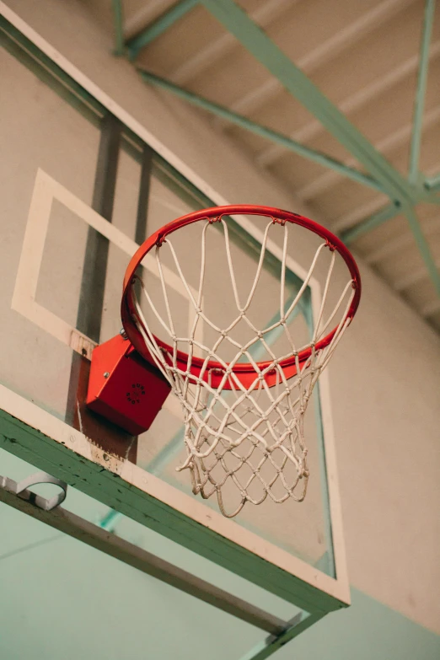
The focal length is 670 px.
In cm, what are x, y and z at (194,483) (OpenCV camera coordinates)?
(-7, 40, 173)

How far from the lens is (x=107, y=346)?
1894 mm

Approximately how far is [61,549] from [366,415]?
206 cm

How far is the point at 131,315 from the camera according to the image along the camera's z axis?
6.37 ft

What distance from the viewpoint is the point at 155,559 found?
220 cm

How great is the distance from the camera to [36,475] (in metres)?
1.85

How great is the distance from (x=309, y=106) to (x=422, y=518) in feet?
8.70

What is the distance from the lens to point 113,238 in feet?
7.63

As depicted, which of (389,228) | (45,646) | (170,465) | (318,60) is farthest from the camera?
(389,228)

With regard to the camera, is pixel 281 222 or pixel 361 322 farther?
pixel 361 322

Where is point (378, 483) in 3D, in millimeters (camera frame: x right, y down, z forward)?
(967, 934, 4055)

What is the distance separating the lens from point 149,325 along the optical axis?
2123mm

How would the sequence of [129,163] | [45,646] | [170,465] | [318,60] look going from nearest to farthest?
1. [170,465]
2. [129,163]
3. [45,646]
4. [318,60]

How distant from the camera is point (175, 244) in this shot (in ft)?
8.34

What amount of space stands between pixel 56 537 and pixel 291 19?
3.36 m

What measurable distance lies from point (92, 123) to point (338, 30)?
2276 millimetres

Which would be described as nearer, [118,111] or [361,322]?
[118,111]

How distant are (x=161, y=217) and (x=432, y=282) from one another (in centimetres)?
316

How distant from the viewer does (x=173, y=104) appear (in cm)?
429

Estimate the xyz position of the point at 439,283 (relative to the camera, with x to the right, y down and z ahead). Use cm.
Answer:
(169, -36, 513)

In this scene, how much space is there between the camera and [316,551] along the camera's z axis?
2.20m

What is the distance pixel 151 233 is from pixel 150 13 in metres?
2.32

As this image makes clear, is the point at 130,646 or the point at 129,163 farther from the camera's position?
the point at 130,646
